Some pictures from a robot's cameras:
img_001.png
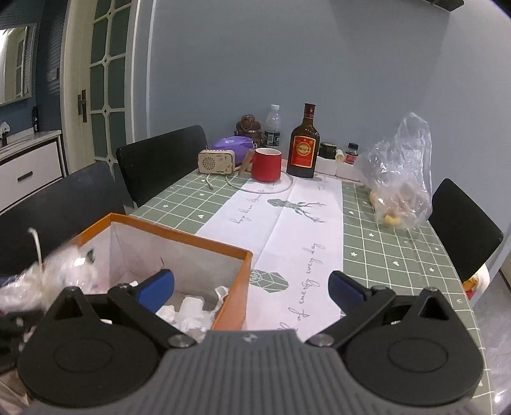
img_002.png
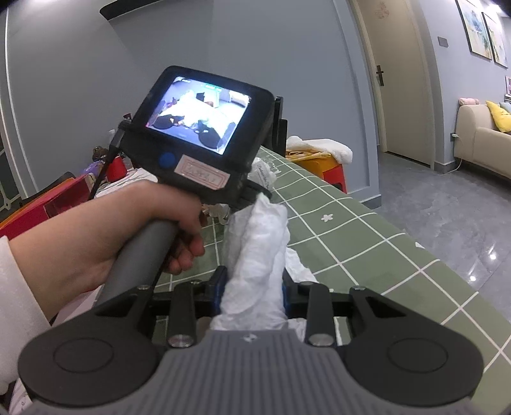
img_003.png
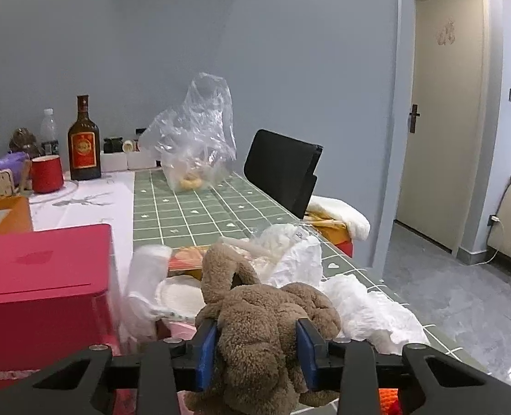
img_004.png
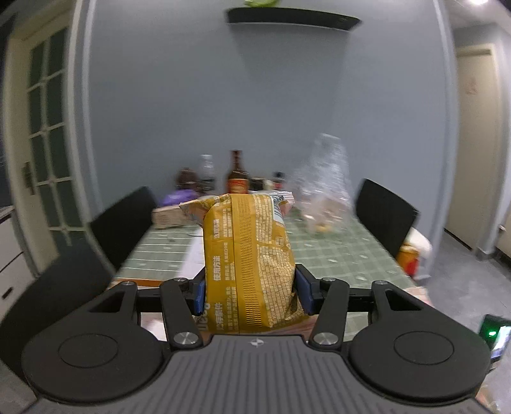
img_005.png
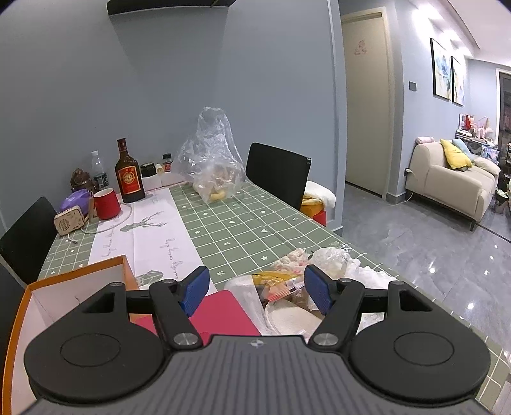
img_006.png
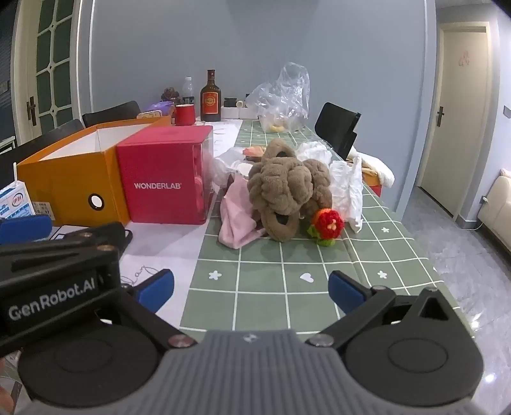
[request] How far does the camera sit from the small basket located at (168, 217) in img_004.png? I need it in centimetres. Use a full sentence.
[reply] The camera is 81 cm from the small basket located at (168, 217) in img_004.png.
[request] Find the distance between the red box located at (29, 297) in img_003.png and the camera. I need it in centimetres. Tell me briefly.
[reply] About 16 cm from the camera.
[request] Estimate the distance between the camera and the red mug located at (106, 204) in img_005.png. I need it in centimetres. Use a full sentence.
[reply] The camera is 68 cm from the red mug located at (106, 204) in img_005.png.
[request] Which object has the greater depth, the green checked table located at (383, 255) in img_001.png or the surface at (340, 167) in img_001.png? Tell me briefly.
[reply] The surface at (340, 167) in img_001.png sits farther back.
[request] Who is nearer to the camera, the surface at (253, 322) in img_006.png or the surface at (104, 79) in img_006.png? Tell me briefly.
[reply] The closer one is the surface at (253, 322) in img_006.png.
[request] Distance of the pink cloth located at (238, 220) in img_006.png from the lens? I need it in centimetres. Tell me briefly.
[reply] Depth: 29 cm.
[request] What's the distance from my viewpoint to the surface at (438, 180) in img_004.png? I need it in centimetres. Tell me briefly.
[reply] Its depth is about 113 cm.
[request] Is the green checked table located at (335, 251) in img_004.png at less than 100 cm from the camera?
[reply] Yes
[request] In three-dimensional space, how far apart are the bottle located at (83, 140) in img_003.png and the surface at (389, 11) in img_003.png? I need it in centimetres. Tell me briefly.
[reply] About 133 cm apart.
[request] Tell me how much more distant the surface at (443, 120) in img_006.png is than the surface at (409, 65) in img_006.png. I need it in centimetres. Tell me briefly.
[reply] 90 cm, approximately.
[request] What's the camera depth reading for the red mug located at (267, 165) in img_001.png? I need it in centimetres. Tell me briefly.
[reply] About 68 cm from the camera.
